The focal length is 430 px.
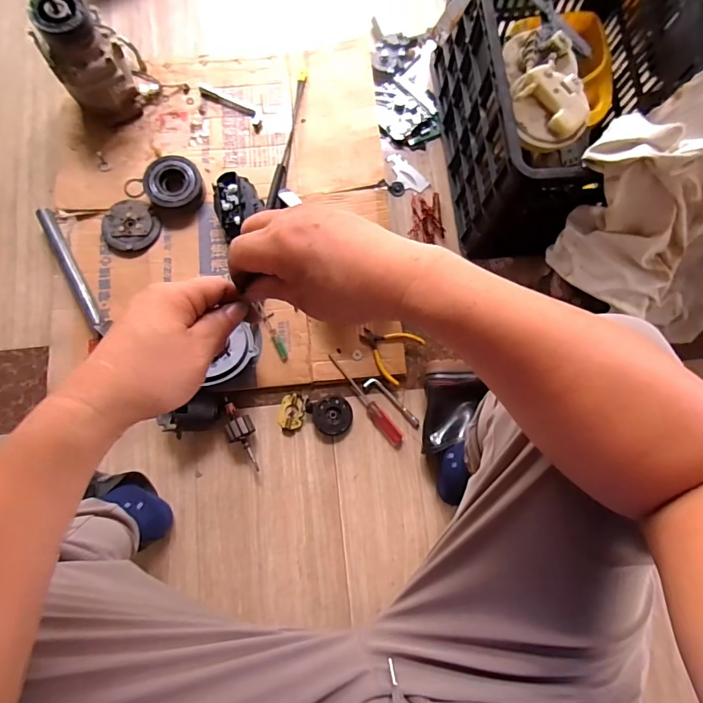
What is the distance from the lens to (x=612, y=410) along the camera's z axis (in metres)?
0.238

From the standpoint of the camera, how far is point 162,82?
0.911 m

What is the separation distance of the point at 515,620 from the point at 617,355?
9.71 inches

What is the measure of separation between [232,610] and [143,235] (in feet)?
2.261

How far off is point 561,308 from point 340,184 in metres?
0.676

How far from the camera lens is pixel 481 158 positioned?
27.57 inches

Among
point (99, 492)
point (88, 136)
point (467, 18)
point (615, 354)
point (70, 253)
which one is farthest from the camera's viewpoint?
point (88, 136)

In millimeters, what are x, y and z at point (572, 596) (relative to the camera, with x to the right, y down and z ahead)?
(173, 192, 326)

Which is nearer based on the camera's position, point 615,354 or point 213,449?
point 615,354

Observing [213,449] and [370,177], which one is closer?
[213,449]

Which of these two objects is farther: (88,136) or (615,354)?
(88,136)

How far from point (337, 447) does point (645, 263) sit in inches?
21.78

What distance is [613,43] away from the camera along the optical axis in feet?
2.665

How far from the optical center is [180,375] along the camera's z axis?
0.263 metres

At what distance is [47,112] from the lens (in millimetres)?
900

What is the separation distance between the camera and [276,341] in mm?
773

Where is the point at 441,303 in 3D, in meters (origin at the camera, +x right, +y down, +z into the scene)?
(0.054, -0.029, 0.252)

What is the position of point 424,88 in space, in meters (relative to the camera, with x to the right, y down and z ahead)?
(0.158, -0.565, 0.916)

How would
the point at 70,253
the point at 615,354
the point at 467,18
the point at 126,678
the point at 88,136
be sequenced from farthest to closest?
the point at 88,136, the point at 70,253, the point at 467,18, the point at 126,678, the point at 615,354

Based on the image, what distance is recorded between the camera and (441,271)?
0.260 meters

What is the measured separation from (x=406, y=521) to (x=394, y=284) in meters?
0.592

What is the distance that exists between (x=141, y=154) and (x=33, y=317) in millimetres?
381

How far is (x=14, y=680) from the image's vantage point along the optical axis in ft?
0.789
